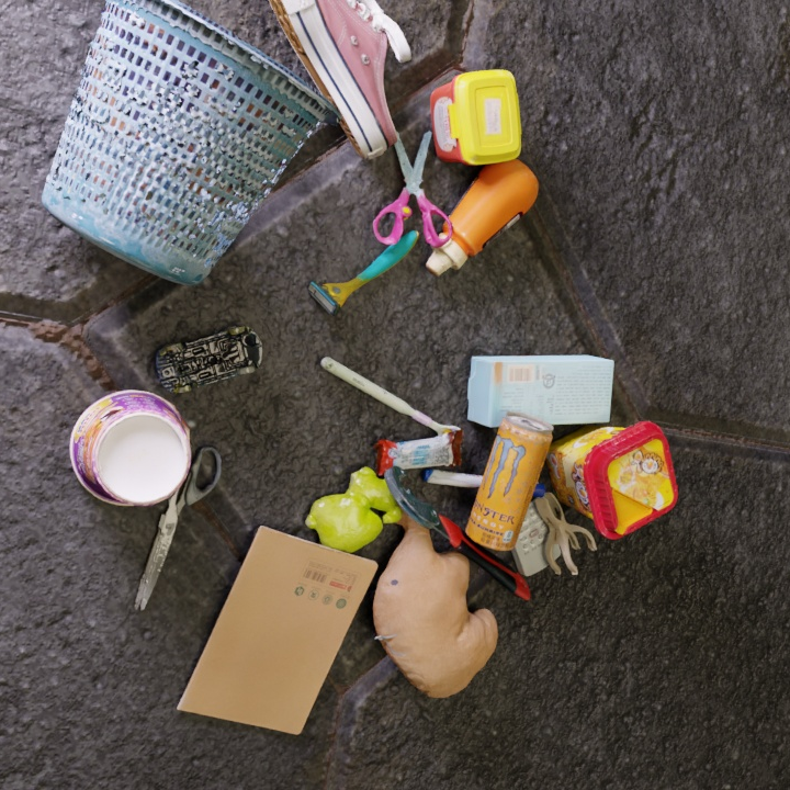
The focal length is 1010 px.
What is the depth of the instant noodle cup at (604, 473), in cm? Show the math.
Edge pixels: (551, 483), (677, 484)
Actual span ~ 14.6 cm
Apparent span = sqrt((677 - 551)**2 + (484 - 483)**2) = 126 px
Distance from the camera = focal length * actual span / apparent span = 1010 * 14.6 / 126 = 117.0 cm
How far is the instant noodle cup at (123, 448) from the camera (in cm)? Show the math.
Edge pixels: (69, 450), (192, 450)
Actual span ~ 11.2 cm
Apparent span = 192 - 69 = 123 px
Distance from the camera = focal length * actual span / apparent span = 1010 * 11.2 / 123 = 92.0 cm
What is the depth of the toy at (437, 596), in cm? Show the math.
Edge pixels: (428, 530), (428, 696)
Actual span ~ 18.3 cm
Apparent span = 696 - 530 = 166 px
Distance from the camera = focal length * actual span / apparent span = 1010 * 18.3 / 166 = 111.3 cm
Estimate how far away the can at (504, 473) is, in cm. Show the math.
Edge pixels: (529, 416), (486, 547)
Actual span ~ 15.1 cm
Apparent span = sqrt((529 - 486)**2 + (547 - 416)**2) = 138 px
Distance from the camera = focal length * actual span / apparent span = 1010 * 15.1 / 138 = 110.5 cm
